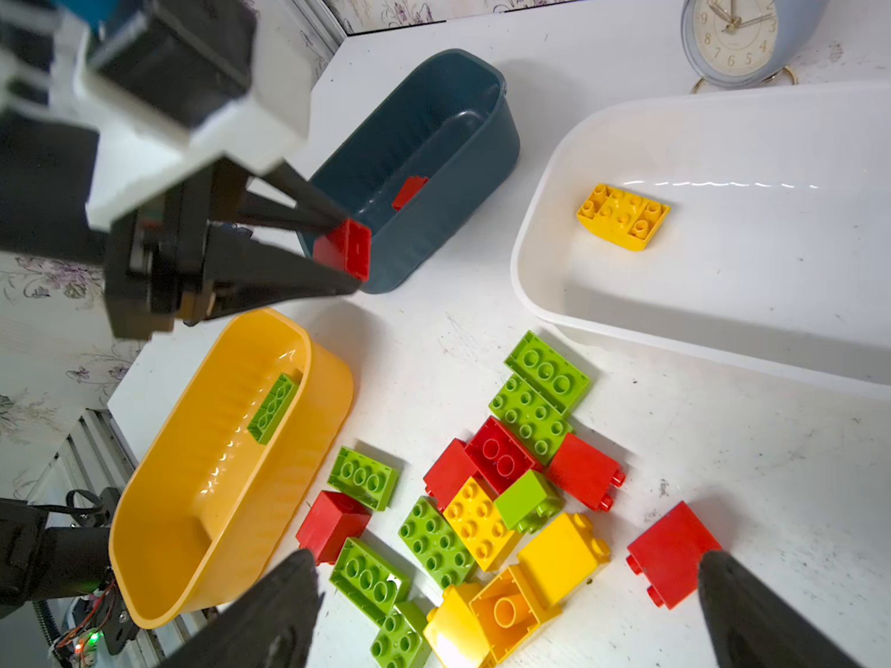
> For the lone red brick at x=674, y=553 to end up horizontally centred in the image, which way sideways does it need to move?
left
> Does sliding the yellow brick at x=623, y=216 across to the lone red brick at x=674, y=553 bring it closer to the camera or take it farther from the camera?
closer
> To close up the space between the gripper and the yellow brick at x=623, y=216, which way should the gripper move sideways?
right
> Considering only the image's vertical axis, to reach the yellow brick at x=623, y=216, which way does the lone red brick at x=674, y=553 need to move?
up
